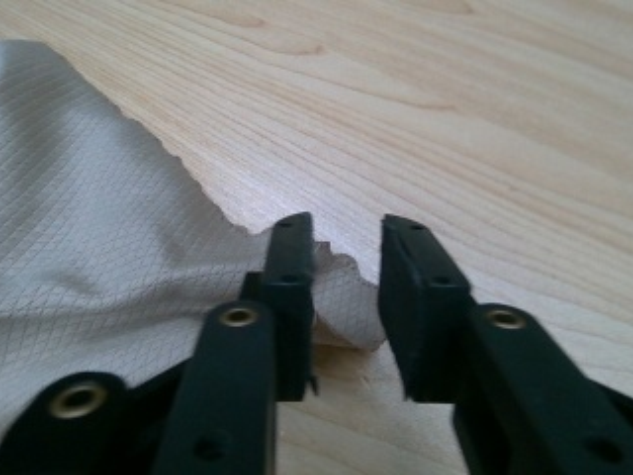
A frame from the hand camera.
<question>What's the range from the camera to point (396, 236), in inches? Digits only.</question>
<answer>3.6</answer>
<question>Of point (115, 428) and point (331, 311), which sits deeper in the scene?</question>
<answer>point (331, 311)</answer>
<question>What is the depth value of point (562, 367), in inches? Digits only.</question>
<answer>2.3</answer>
